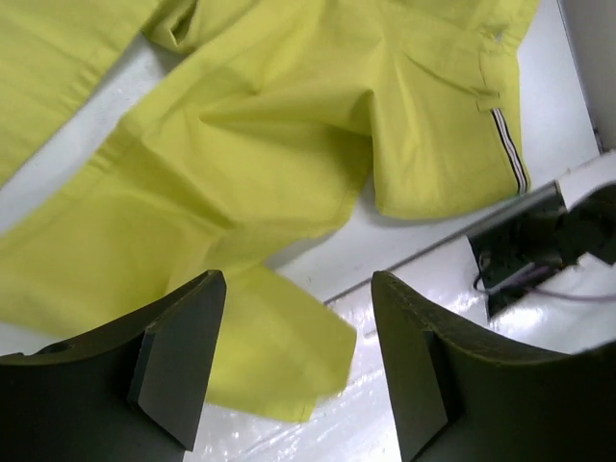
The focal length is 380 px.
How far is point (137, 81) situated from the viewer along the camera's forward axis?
0.318 m

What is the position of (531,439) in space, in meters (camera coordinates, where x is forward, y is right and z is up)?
(0.049, 0.029, -0.027)

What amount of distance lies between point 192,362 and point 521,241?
1.613 feet

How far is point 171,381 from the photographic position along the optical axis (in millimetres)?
97

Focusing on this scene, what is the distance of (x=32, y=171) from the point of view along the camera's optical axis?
11.19 inches

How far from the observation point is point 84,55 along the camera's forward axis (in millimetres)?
297

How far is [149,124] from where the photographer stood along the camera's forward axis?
0.883 ft

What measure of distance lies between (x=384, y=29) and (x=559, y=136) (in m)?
0.364

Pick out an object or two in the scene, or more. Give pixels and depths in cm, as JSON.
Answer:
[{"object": "trousers", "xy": [269, 144], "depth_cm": 36.2}]

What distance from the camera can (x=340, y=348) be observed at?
0.376m

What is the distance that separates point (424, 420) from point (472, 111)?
47.5cm

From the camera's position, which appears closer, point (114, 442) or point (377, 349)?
point (114, 442)

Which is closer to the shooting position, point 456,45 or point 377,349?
point 377,349

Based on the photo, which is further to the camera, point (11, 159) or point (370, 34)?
point (370, 34)

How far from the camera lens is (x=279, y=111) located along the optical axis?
347mm

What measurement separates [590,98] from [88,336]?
0.810 m

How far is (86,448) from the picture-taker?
66mm

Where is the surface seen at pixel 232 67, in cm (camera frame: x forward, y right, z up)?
(31.9, -6.7, 14.4)
